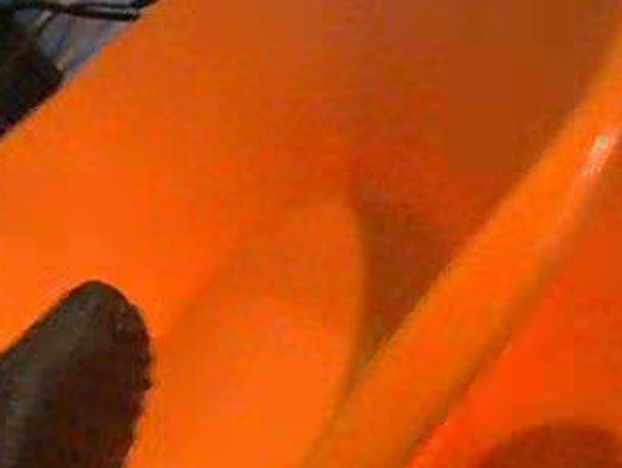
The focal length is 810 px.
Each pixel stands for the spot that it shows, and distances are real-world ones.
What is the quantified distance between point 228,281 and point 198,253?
0.011 meters

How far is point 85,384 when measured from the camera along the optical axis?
8.3 centimetres

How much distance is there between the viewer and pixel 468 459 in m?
0.122

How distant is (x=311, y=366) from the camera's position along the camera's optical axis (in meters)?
0.162

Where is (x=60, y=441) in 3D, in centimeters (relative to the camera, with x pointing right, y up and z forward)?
(-2.3, -1.9, 7.4)

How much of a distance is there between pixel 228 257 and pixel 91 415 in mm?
115

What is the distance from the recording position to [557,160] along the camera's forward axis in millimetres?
76

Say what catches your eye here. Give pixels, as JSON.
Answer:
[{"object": "orange bowl", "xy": [281, 188]}]

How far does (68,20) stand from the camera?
0.503 m

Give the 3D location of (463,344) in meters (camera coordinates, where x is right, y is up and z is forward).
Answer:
(0.013, -0.010, 0.068)

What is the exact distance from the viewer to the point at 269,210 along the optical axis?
0.196 m

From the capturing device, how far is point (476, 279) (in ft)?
0.226

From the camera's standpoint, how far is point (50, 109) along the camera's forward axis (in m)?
0.204
